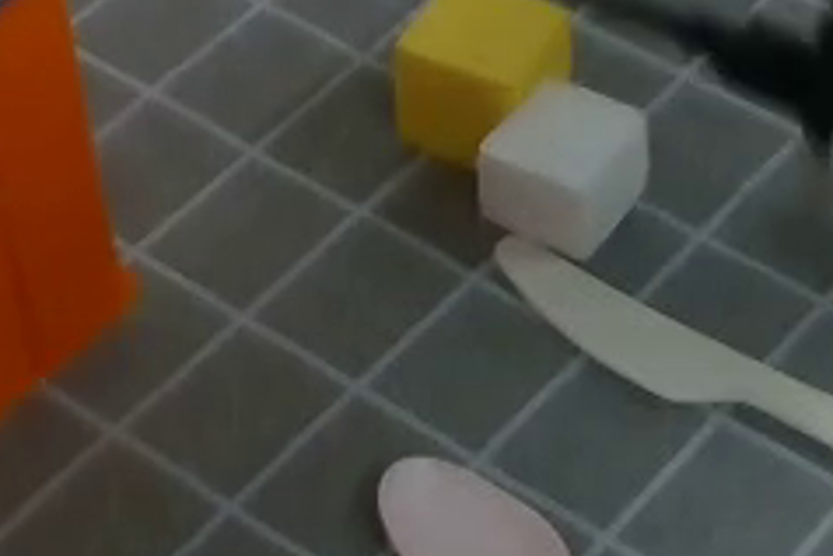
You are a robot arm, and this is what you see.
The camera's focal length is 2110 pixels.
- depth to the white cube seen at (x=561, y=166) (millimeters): 558
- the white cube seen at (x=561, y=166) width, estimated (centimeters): 4
